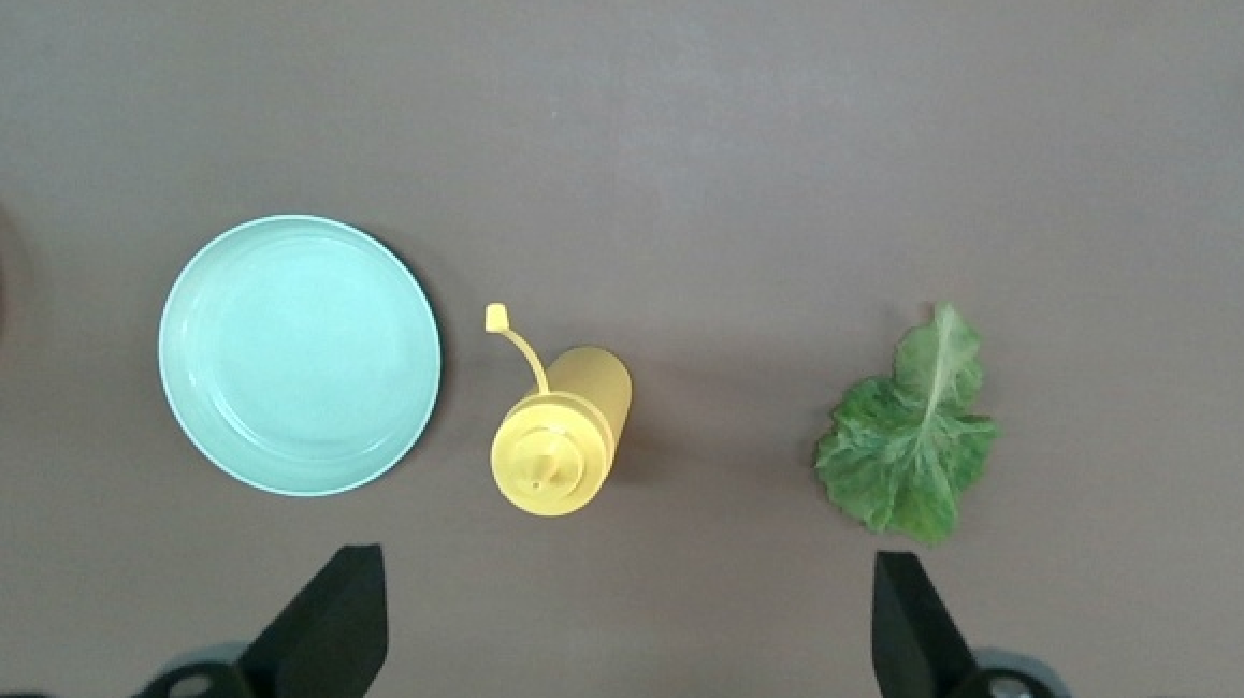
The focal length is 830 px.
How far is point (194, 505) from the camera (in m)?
0.610
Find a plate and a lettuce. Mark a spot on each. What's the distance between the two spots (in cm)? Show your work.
Plate: at (297, 336), depth ≈ 58.8 cm
Lettuce: at (905, 447), depth ≈ 57.9 cm
Gap in the image plane ≈ 43.6 cm
Depth gap = 58.8 - 57.9 = 0.9 cm
Distance = sqrt(gap in the image plane^2 + depth gap^2) = sqrt(43.6^2 + 0.9^2) = 43.6 cm
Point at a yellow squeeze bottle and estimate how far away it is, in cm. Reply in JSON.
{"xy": [555, 439], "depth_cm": 42.5}
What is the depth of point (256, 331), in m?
0.588
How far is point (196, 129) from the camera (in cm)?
58.7
